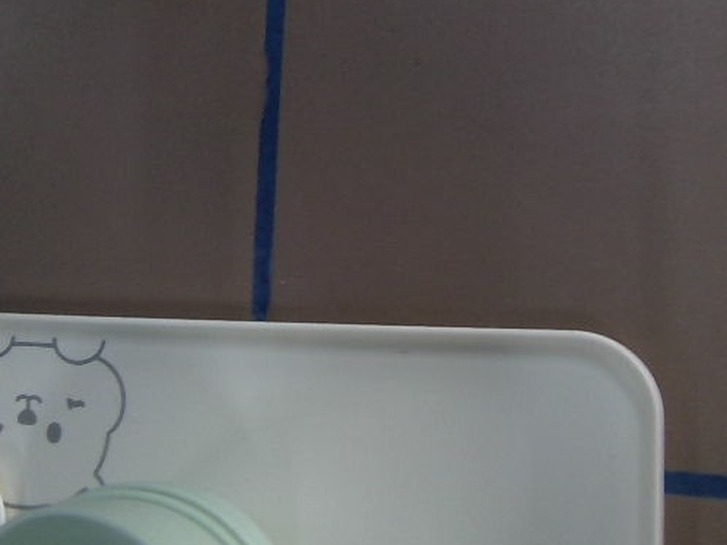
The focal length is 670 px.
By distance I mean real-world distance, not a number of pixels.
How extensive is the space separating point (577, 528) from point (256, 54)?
10.52 inches

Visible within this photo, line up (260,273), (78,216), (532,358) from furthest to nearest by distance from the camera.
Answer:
(78,216)
(260,273)
(532,358)

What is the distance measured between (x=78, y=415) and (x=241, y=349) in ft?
0.308

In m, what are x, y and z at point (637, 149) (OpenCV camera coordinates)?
(0.121, -0.054, 0.301)

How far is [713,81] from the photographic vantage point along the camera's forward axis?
0.297 metres

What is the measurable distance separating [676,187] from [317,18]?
18.7cm

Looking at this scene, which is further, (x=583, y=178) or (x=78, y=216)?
(x=78, y=216)

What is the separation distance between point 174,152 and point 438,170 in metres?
0.137

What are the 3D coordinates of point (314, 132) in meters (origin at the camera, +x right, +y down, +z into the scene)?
(-0.024, -0.069, 0.331)

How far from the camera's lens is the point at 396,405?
0.310 meters

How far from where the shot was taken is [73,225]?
1.159 feet

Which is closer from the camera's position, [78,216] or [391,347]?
[391,347]

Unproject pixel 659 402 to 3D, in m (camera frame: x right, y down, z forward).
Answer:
(0.124, 0.054, 0.289)

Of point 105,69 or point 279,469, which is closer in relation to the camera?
point 279,469

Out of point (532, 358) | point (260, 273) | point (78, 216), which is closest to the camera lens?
point (532, 358)

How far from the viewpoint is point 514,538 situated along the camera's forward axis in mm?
296

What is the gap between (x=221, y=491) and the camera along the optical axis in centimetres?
32.3

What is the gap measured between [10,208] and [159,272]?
0.098 meters

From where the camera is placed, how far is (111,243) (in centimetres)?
34.8

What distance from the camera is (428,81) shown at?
12.68 inches

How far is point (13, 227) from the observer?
0.361 meters

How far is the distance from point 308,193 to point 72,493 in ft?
0.627

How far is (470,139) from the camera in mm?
316
